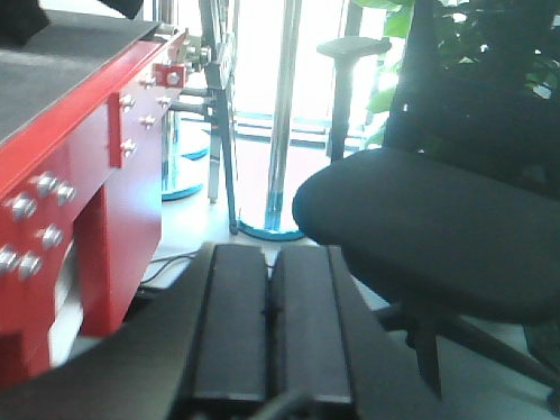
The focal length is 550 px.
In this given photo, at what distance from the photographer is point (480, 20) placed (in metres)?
1.188

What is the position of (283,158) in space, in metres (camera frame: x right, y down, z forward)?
(0.011, -0.160, 1.711)

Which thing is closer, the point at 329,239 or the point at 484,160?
the point at 329,239

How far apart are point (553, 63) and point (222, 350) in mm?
1269

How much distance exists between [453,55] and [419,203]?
15.12 inches

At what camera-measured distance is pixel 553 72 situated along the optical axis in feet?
3.834

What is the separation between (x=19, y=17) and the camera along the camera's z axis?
64.0cm

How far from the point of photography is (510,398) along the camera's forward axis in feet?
4.215

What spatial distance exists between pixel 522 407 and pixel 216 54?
99.6 cm

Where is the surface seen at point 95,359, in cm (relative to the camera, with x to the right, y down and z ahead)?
(-2.5, 2.0, 7.7)

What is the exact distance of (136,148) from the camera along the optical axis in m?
0.651

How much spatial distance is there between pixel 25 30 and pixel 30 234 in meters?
0.357

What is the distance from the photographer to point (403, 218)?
1.018 metres

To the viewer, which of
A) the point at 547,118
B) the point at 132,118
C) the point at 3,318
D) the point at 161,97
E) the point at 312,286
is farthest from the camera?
the point at 547,118

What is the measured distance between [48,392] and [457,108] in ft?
4.222

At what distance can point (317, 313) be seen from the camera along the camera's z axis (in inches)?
3.67

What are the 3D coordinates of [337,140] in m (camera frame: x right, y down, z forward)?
(0.129, -0.156, 1.237)

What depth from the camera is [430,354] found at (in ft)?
3.909

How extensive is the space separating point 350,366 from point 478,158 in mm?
1288

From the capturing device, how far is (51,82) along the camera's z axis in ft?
1.739

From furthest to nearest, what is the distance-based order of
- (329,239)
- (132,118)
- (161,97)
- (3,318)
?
1. (329,239)
2. (161,97)
3. (132,118)
4. (3,318)

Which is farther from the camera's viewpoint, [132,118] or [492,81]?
[492,81]

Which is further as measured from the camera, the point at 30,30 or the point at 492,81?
the point at 492,81
